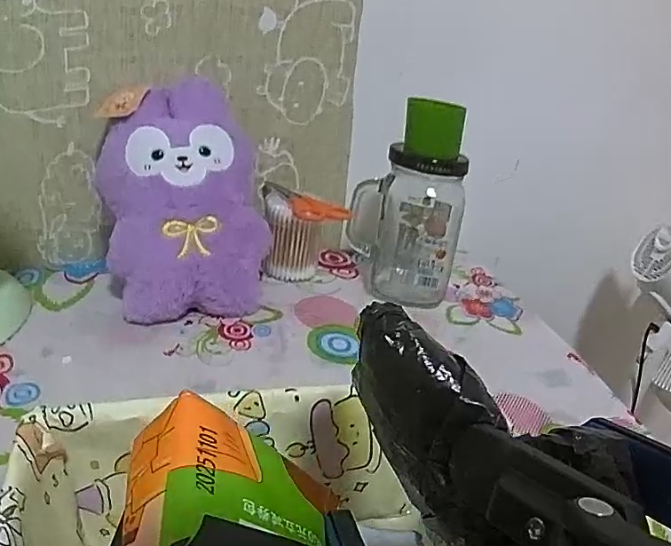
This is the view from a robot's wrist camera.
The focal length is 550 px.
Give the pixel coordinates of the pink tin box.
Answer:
Not found.
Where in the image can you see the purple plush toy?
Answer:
(180, 212)
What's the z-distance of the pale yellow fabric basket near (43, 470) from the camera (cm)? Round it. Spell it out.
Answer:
Seventeen centimetres.
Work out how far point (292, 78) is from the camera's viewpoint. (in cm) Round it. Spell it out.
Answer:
Fifty-three centimetres.
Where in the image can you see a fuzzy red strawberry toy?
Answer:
Fuzzy red strawberry toy not visible.
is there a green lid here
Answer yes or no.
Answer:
Yes.
